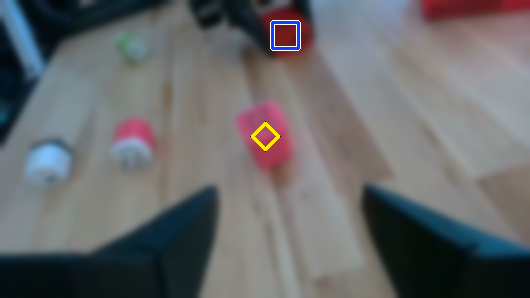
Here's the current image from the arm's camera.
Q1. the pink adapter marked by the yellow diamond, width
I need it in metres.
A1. I'd put it at 0.031 m.

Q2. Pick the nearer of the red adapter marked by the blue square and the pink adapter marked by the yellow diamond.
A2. The pink adapter is nearer.

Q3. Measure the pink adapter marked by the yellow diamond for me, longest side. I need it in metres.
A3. My estimate is 0.049 m.

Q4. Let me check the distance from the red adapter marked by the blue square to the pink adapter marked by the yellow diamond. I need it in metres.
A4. ~0.155 m

